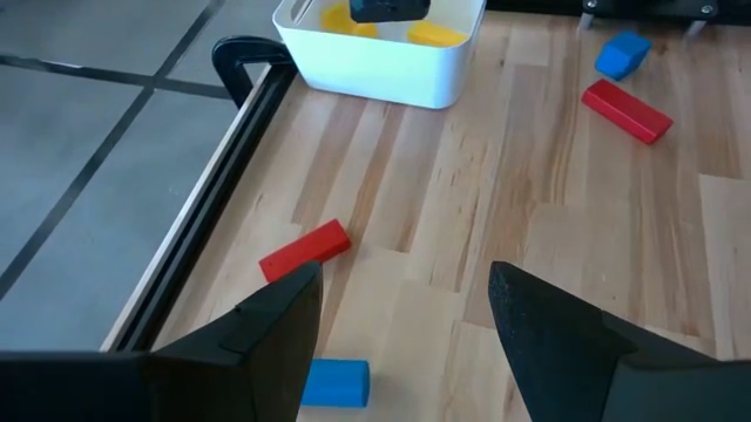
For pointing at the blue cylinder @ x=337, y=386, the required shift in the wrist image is down.
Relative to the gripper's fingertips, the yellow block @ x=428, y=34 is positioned forty-five millimetres to the right, one hundred millimetres up and three hundred sixty-nine millimetres forward.
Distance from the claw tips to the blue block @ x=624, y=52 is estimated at three hundred eighty-five millimetres.
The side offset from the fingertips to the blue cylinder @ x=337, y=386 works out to thirty-eight millimetres to the left.
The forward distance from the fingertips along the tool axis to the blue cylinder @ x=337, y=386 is one hundred two millimetres.
